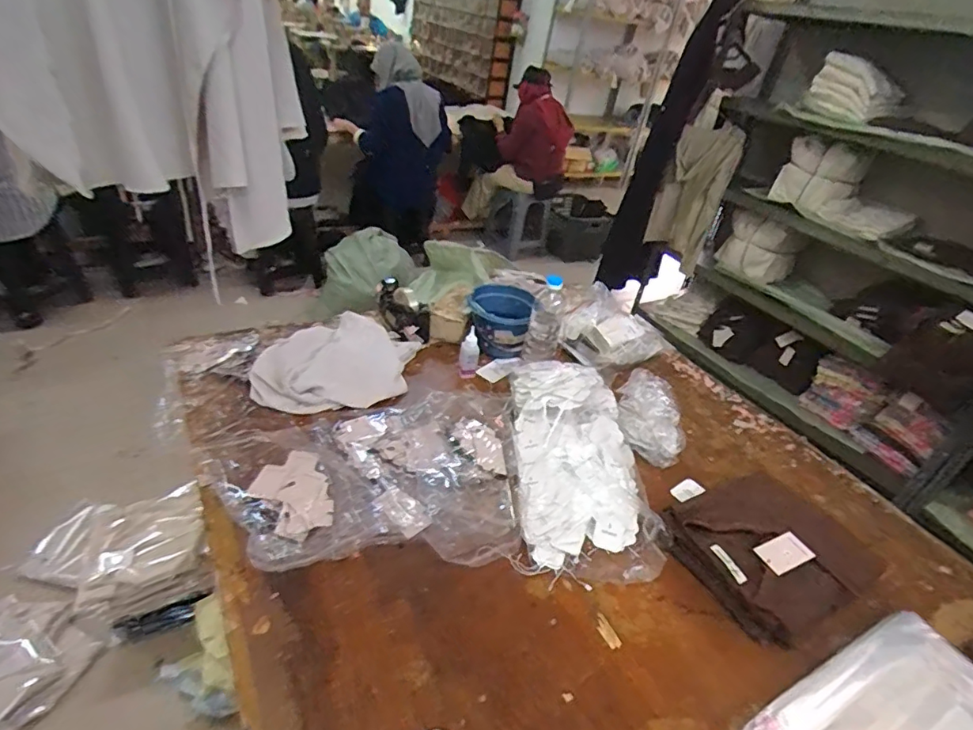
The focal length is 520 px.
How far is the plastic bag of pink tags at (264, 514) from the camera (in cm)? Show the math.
Opposite edges: (202, 446), (404, 540)
Physical size ≈ 37.7 cm
Size in pixels = sqrt((404 - 202)^2 + (540 - 446)^2) = 223 px
Distance from the camera = focal length * physical size / size in pixels = 520 * 37.7 / 223 = 87.9 cm
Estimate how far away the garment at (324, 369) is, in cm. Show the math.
Opposite edges: (251, 368), (421, 348)
Physical size ≈ 38.9 cm
Size in pixels = sqrt((421 - 251)^2 + (368 - 348)^2) = 171 px
Distance from the camera = focal length * physical size / size in pixels = 520 * 38.9 / 171 = 118.3 cm
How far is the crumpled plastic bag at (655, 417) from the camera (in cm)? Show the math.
Opposite edges: (634, 368), (664, 468)
Physical size ≈ 22.4 cm
Size in pixels = sqrt((664 - 634)^2 + (468 - 368)^2) = 104 px
Distance from the camera = focal length * physical size / size in pixels = 520 * 22.4 / 104 = 112.0 cm
